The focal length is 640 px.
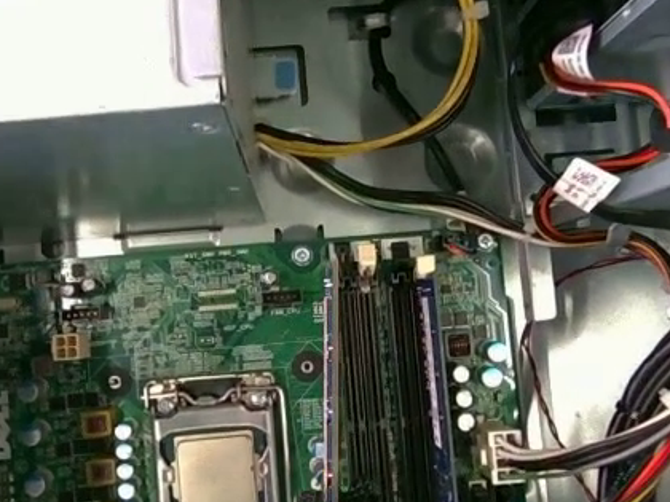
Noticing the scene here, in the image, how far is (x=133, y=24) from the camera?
0.110 metres

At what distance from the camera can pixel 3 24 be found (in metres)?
0.108

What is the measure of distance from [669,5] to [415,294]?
0.393ft

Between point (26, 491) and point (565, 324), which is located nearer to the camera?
point (26, 491)

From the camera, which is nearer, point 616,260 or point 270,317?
point 270,317

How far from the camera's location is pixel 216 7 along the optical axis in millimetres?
111

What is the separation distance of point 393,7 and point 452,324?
0.448 ft

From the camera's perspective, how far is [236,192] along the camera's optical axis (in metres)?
0.188

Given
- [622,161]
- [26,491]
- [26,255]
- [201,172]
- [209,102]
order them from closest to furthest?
1. [209,102]
2. [201,172]
3. [622,161]
4. [26,491]
5. [26,255]

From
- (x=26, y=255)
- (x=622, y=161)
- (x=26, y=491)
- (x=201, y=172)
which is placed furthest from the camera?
(x=26, y=255)

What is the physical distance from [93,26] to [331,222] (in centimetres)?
16.0

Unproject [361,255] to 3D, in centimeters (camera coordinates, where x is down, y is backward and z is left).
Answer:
(0.2, -23.4, -0.9)

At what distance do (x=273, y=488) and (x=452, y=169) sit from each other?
14.5cm

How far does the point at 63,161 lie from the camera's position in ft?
0.449

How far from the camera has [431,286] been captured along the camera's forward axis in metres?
0.234

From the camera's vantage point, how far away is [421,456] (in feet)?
0.786

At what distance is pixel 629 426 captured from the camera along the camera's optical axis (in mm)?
205

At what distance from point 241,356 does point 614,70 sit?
0.553 ft

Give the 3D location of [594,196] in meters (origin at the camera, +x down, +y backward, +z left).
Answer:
(-0.016, -0.187, -0.074)

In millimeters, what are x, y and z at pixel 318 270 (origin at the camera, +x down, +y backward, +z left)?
(8, -250, 7)

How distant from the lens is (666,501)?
0.873 ft

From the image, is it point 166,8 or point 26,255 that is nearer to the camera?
point 166,8

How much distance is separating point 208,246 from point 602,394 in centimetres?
17.4
